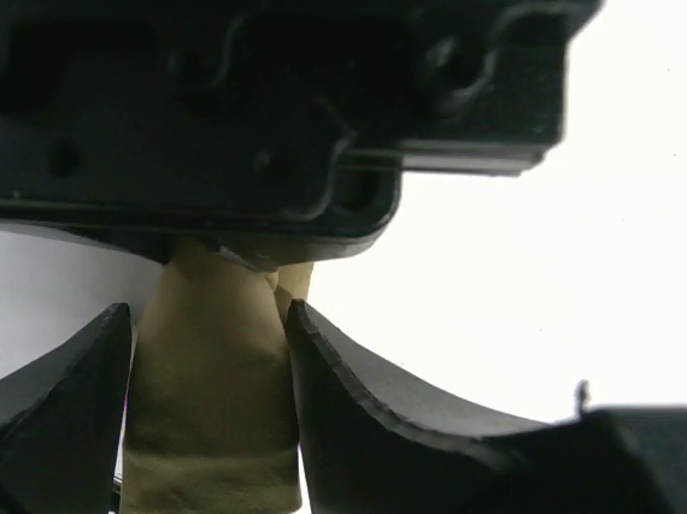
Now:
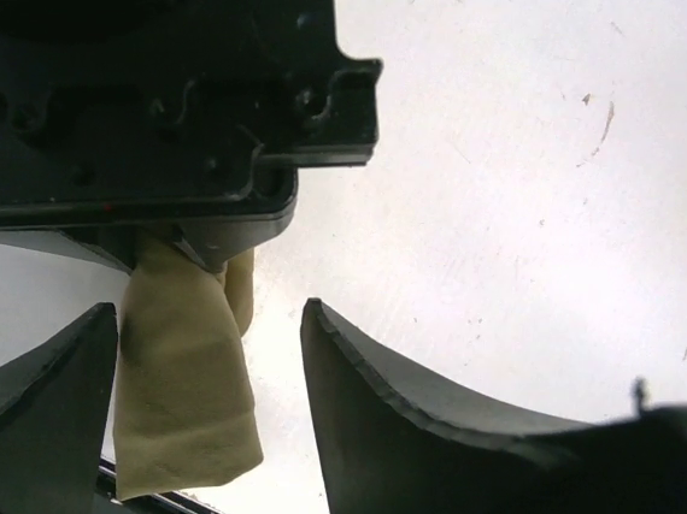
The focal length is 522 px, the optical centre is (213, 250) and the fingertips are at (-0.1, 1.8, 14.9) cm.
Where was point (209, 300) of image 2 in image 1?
[254, 307]
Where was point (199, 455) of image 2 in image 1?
[222, 490]
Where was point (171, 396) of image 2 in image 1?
[197, 415]
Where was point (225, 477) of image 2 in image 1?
out of view
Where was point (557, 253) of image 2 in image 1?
[638, 256]
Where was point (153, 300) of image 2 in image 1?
[185, 305]
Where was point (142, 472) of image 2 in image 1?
[152, 496]
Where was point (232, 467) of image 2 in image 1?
[258, 510]
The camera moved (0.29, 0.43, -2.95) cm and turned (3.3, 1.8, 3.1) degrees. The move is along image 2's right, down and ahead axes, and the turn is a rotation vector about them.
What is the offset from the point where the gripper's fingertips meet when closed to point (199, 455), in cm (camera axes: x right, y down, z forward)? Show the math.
In image 1: (222, 490)
Lens distortion: small
Corrected for the turn = (222, 490) rotated by (-3.3, -1.8, -3.1) degrees = (220, 527)
Shift in y = 527 − 455 = 72 px
Pixels from centre = 527 − 250 = 277 px
Depth = (focal length × move down − pixels from centre × move ahead) ÷ shift = (522 × 0.43 − 277 × (-2.95)) ÷ 72 = (224.46 − (-817.15)) ÷ 72 = 1041.61 ÷ 72 = 14.5 cm
Right of the camera = (x − centre x) × depth ÷ focal length = (199 − 213) × 14.5 ÷ 522 = -0.4 cm
Down from the camera = (y − centre y) × depth ÷ focal length = (455 − 250) × 14.5 ÷ 522 = 5.7 cm
Offset = (right, down, depth) − fingertips = (-0.4, 5.7, 14.5) − (-0.1, 1.8, 14.9) = (-0.3, 3.9, -0.4) cm
If I closed now, would that point be between the fingertips? no
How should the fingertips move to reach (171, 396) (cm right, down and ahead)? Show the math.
In image 1: (197, 415)
Lens distortion: small
Corrected for the turn = (197, 415) rotated by (-3.3, -1.8, -3.1) degrees = (190, 450)
Shift in y = 450 − 396 = 54 px
Pixels from centre = 450 − 250 = 200 px
Depth = (focal length × move down − pixels from centre × move ahead) ÷ shift = (522 × 0.43 − 200 × (-2.95)) ÷ 54 = (224.46 − (-590)) ÷ 54 = 814.46 ÷ 54 = 15.1 cm
Right of the camera = (x − centre x) × depth ÷ focal length = (171 − 213) × 15.1 ÷ 522 = -1.2 cm
Down from the camera = (y − centre y) × depth ÷ focal length = (396 − 250) × 15.1 ÷ 522 = 4.2 cm
Offset = (right, down, depth) − fingertips = (-1.2, 4.2, 15.1) − (-0.1, 1.8, 14.9) = (-1.1, 2.4, 0.2) cm
If I closed now, would that point be between the fingertips? maybe
